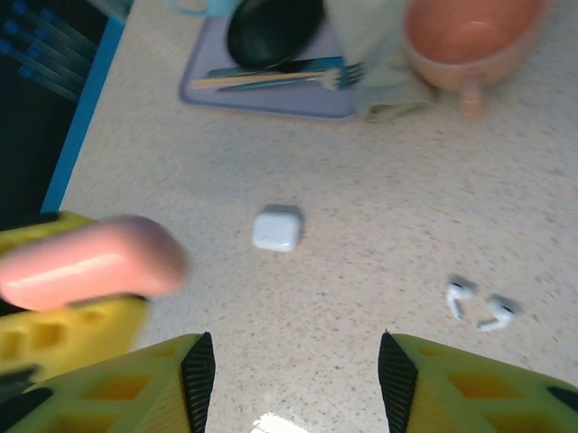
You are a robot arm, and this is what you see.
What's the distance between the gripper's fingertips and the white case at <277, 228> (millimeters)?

305

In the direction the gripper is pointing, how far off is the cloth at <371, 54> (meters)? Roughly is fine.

0.36

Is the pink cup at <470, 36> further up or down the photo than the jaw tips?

up

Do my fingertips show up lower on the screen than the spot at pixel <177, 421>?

no

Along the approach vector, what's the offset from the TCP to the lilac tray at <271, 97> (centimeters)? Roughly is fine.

42

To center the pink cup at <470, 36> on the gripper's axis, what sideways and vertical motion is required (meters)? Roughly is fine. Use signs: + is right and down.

0.18, -0.08

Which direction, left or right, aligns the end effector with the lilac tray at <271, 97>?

left

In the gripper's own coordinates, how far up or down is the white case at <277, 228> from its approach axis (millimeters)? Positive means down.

112

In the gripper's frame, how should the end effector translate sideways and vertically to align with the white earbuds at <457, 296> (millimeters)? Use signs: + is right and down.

147, 127

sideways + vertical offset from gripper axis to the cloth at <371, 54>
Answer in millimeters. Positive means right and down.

86, -65

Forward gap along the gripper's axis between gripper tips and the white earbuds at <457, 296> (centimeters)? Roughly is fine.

18

